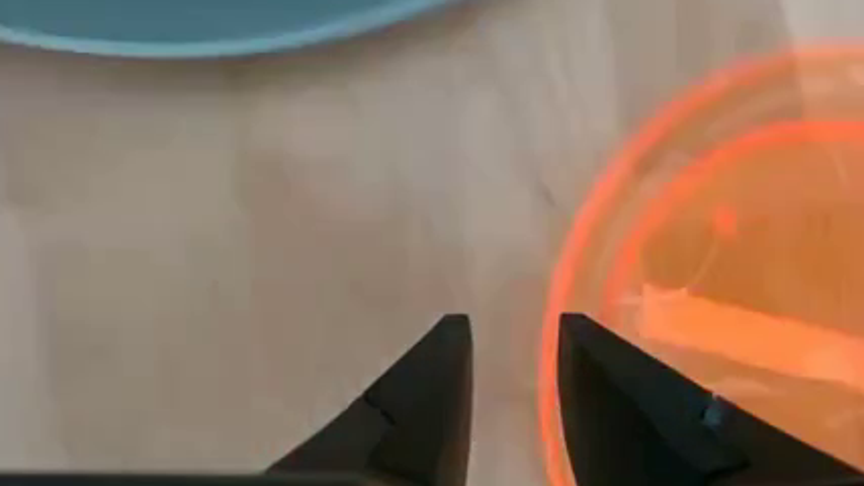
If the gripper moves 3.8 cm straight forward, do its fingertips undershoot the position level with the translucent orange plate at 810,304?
yes
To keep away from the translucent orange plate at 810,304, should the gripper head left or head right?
left
